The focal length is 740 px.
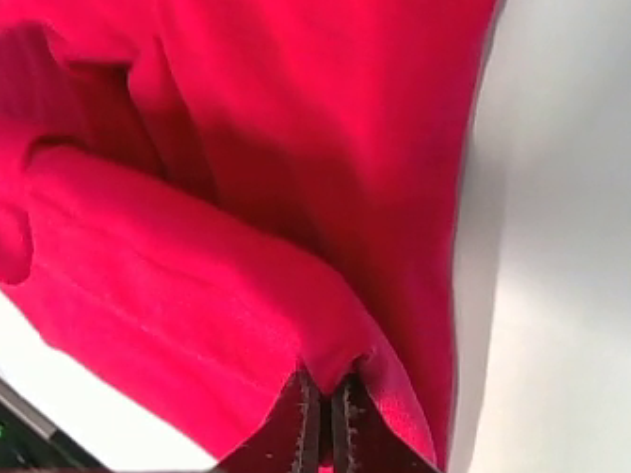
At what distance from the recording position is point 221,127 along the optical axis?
0.640 ft

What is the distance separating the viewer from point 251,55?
18.0 cm

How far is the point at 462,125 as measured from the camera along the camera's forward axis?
15.8cm

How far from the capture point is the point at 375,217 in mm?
188

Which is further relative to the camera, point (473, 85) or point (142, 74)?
point (142, 74)

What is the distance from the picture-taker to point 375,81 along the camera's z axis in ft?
0.553

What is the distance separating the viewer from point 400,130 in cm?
17.5

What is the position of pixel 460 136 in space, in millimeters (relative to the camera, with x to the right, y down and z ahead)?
(31, -22, 161)

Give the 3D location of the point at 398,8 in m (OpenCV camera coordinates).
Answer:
(0.017, -0.049, 0.157)

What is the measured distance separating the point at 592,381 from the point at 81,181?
0.506ft

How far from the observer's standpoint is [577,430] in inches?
7.30

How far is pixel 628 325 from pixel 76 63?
173mm

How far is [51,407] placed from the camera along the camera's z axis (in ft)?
1.840

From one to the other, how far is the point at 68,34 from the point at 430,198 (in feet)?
0.376

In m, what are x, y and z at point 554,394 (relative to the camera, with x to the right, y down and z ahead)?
(0.061, 0.040, 0.184)

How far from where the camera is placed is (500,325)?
7.23 inches

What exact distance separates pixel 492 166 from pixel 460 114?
13 millimetres

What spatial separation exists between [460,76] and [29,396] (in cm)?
53.2

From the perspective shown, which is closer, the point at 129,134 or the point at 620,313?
the point at 620,313

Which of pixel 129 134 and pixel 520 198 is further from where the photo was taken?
pixel 129 134
